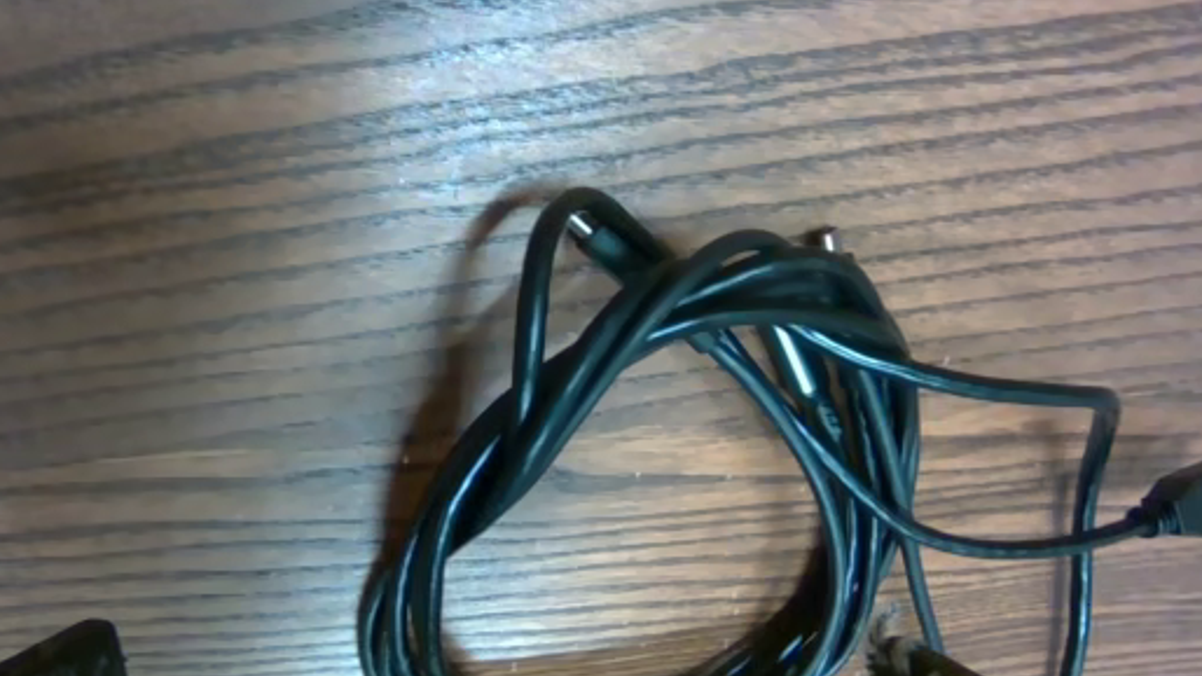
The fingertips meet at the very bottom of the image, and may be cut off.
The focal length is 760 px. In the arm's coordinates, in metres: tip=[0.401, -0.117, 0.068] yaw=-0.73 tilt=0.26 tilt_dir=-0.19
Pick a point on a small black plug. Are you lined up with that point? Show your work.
Small black plug: at (1196, 504)
Where the gripper would land: (437, 486)
Gap right in the picture: about 0.193 m
Gap up in the picture: about -0.021 m
Picture right, in the arm's axes = (cos(yaw), sin(yaw)) = (cos(-0.73), sin(-0.73)) = (0.745, -0.667)
Picture up, in the arm's axes = (-sin(yaw), cos(yaw)) = (0.667, 0.745)
Move = gap right * picture right + gap up * picture up = 0.193 * (0.745, -0.667) + (-0.021) * (0.667, 0.745) = (0.130, -0.144) m
Goal = tip + move = (0.401, -0.117) + (0.130, -0.144) = (0.531, -0.261) m
Length of the move = sqrt(0.130^2 + (-0.144)^2) = 0.194 m
Lined up (within 0.02 m)? 0.194 >= 0.02, so no
